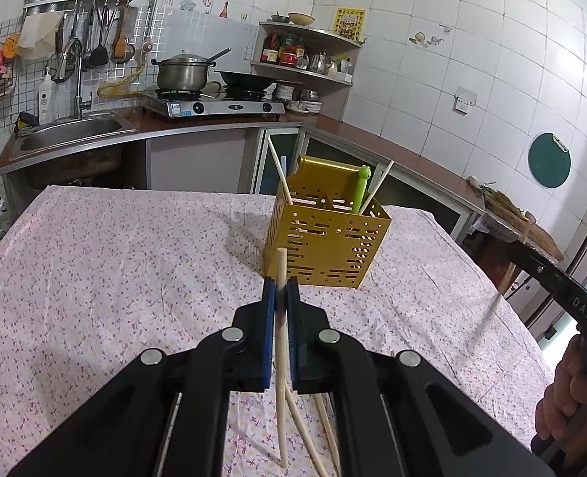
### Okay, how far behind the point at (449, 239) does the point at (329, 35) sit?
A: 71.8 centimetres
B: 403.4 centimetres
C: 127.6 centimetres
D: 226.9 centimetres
A

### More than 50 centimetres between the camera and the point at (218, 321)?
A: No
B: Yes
A

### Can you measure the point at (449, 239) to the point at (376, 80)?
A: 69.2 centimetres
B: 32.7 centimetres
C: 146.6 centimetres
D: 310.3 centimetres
C

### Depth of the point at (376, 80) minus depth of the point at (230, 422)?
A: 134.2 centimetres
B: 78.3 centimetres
A

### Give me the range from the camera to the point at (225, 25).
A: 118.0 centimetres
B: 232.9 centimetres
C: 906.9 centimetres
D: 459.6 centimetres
A

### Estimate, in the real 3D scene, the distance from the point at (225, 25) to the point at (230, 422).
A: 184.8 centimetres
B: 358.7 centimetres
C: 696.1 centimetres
A

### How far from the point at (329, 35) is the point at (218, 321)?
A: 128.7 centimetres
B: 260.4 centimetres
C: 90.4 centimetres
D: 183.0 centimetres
D

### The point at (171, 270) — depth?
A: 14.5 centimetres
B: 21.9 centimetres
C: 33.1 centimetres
C

